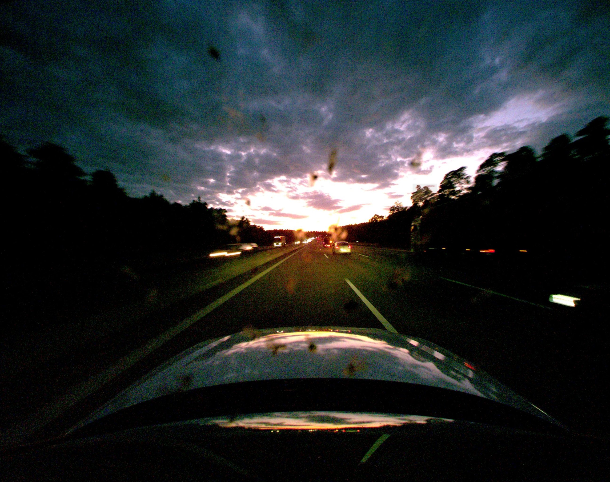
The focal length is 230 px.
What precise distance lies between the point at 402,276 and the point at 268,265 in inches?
316

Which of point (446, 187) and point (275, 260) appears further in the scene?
point (446, 187)

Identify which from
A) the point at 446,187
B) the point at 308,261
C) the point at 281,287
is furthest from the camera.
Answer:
the point at 446,187

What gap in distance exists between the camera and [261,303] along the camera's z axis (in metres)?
5.64

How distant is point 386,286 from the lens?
24.2 feet

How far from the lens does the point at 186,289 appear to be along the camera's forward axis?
6392 millimetres

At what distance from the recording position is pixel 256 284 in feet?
26.8

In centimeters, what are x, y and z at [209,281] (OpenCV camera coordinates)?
(-337, 141, 772)

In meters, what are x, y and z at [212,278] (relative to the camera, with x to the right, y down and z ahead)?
(-3.40, 1.35, 8.02)

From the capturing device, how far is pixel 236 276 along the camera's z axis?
9.93m

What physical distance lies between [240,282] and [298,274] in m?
2.69

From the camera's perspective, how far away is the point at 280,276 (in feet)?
32.4

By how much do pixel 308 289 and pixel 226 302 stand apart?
8.27 feet

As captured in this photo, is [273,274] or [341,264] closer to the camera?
[273,274]

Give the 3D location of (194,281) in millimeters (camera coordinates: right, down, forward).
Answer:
(-3501, 1249, 6979)

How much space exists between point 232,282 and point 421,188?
81.9 m

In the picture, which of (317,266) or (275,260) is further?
(275,260)

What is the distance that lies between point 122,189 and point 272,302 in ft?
235

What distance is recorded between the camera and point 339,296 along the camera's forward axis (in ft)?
20.5

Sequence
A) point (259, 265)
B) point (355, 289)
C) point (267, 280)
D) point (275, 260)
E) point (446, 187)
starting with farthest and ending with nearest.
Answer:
point (446, 187)
point (275, 260)
point (259, 265)
point (267, 280)
point (355, 289)

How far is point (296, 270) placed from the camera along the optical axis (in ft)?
39.4

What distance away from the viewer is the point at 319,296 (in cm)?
628

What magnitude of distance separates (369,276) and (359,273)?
38.2 inches
